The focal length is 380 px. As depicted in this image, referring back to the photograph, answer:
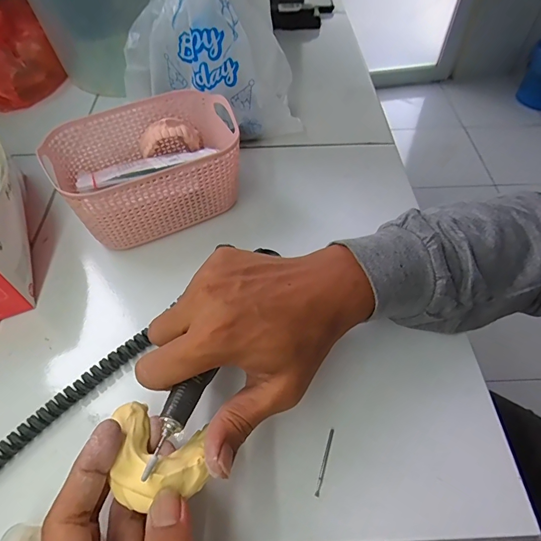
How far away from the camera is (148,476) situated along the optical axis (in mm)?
204

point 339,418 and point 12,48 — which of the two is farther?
point 12,48

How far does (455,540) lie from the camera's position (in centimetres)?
23.8

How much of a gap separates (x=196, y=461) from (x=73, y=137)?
1.066ft

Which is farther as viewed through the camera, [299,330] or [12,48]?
[12,48]

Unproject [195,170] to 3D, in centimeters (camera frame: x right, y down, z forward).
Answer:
(-6.7, -8.8, 33.6)

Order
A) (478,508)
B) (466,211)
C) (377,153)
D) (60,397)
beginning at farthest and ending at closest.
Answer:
(377,153), (466,211), (60,397), (478,508)

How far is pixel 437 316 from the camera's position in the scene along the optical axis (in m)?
0.29

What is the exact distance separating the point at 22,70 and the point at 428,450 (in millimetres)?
634

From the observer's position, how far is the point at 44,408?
0.28m

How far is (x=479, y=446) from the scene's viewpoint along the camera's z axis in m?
0.27

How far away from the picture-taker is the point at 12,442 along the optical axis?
26.7 centimetres

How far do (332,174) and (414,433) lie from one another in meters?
0.28

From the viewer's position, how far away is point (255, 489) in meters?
0.26

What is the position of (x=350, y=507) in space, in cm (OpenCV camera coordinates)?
(5.2, 15.6, 25.0)

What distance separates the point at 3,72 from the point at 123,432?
522 mm

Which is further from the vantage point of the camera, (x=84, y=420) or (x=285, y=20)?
(x=285, y=20)

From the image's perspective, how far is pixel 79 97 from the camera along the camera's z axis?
541 mm

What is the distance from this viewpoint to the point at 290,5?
0.66 m

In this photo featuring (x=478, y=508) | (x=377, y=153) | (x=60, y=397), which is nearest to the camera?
(x=478, y=508)

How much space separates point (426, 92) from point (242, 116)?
1.69 m

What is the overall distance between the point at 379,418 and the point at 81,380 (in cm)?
22.9

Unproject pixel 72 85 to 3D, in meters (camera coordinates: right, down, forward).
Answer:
(-0.287, -0.268, 0.551)
